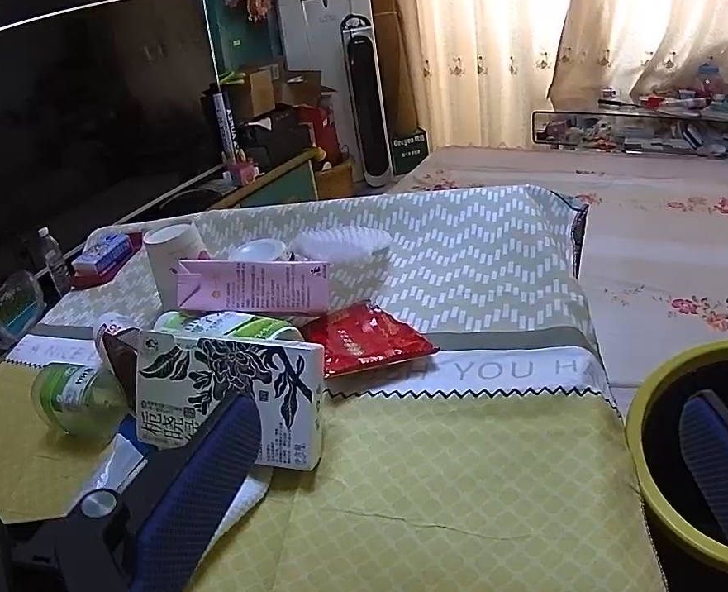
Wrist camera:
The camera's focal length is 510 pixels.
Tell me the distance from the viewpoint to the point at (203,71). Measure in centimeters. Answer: 203.6 cm.
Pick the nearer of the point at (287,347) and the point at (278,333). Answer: I'd say the point at (287,347).
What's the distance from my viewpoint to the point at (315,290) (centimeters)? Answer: It's 39.0 cm away.
